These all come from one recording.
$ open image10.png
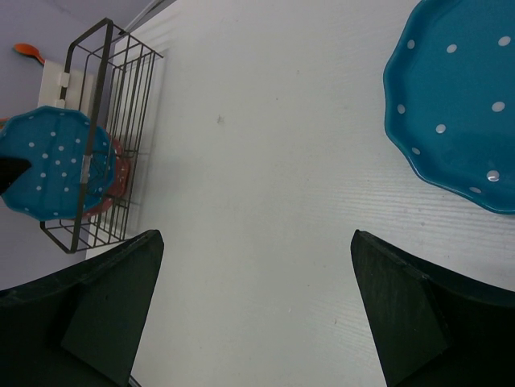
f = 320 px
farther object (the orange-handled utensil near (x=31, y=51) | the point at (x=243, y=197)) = The orange-handled utensil near (x=31, y=51)
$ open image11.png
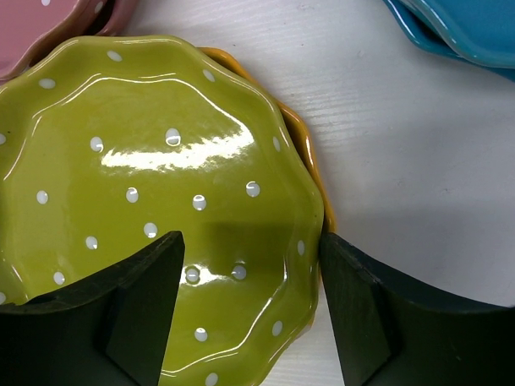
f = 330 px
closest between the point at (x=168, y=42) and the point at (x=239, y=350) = The point at (x=168, y=42)
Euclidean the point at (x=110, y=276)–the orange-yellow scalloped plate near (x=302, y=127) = 0.10 m
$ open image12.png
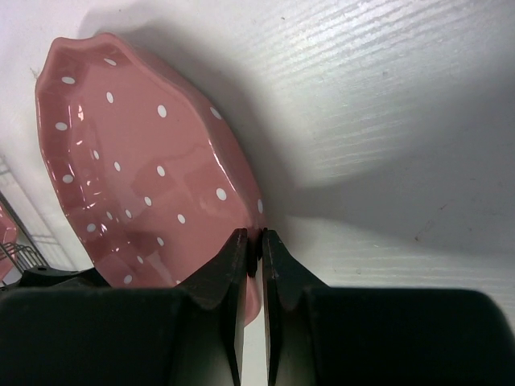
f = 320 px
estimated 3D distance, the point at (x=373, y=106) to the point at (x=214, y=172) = 0.08 m
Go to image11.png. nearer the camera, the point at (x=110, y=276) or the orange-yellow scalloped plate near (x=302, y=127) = The point at (x=110, y=276)
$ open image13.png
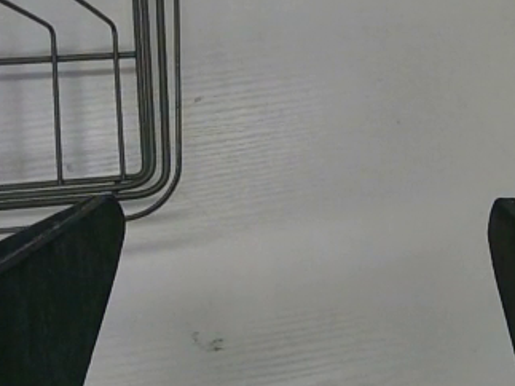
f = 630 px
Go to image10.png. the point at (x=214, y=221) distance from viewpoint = 0.44 m
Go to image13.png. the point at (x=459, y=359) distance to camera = 0.34 m
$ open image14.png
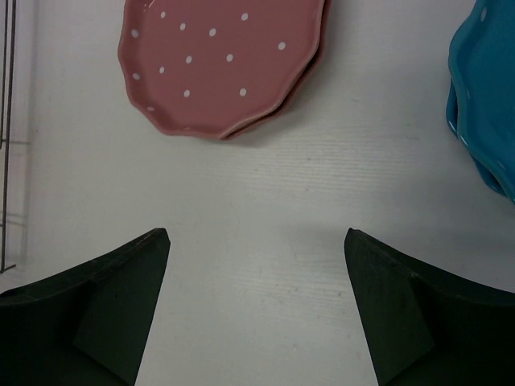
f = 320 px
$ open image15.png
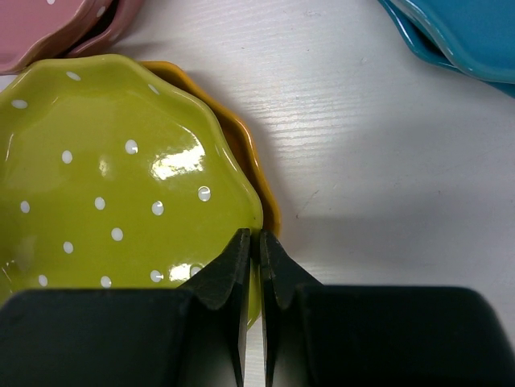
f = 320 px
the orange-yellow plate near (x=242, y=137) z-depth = 0.17 m
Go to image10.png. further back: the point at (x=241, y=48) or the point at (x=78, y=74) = The point at (x=78, y=74)
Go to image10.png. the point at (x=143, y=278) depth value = 0.13 m
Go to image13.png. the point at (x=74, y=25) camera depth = 0.34 m
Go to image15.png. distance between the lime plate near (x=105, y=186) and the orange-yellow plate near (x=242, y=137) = 0.08 m
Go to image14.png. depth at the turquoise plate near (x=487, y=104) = 0.19 m
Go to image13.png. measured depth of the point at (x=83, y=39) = 0.34 m
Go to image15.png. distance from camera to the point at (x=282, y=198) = 0.18 m
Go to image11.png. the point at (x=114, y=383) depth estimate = 0.08 m
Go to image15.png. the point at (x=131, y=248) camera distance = 0.18 m
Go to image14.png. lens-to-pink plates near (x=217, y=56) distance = 0.27 m
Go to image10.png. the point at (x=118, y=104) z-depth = 0.67 m
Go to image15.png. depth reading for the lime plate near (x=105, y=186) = 0.18 m
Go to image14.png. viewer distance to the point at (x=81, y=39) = 0.37 m
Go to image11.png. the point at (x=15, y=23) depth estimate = 0.17 m
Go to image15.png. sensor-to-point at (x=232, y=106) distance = 0.18 m
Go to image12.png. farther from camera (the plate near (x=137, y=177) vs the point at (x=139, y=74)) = The plate near (x=137, y=177)
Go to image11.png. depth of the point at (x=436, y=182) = 0.16 m
